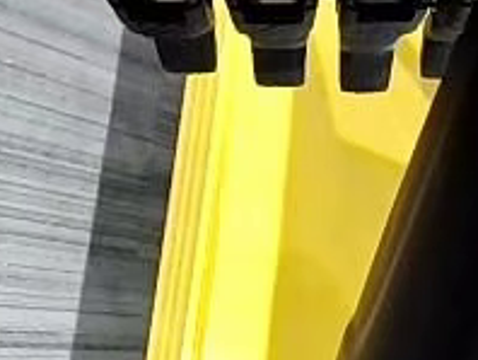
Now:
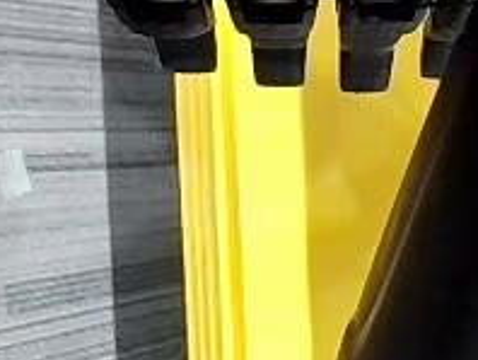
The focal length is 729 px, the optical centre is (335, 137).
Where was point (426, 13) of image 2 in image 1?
on the gripper
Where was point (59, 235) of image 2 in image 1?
out of view
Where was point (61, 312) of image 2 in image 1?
out of view
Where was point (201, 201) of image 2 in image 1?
out of view
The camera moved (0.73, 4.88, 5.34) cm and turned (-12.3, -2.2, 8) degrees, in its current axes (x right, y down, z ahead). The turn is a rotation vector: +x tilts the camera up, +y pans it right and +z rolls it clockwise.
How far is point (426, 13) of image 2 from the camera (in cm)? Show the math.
Same point in image 1: it moves with the camera, so can't triangulate
Depth ≈ 15.2 cm
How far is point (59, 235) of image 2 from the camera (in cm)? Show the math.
Same point in image 1: out of view, so can't triangulate
Depth ≈ 64.0 cm
